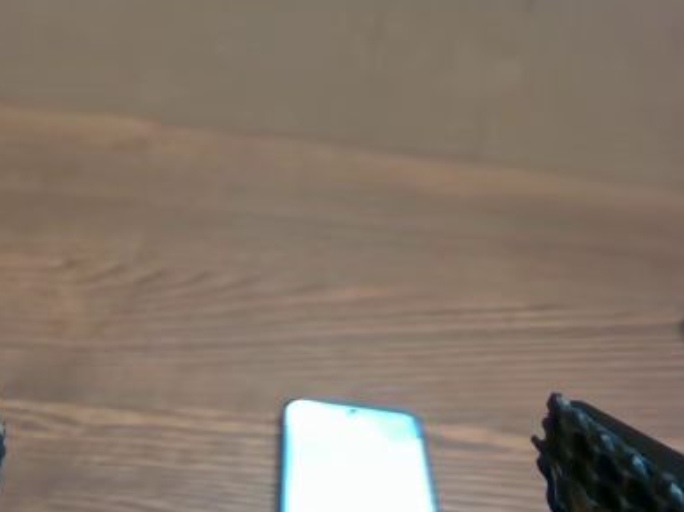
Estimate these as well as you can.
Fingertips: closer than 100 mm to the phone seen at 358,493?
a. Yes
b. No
b
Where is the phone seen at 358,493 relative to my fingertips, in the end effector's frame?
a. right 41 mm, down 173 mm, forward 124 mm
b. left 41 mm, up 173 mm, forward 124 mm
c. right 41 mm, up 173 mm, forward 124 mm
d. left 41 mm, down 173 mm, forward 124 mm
a
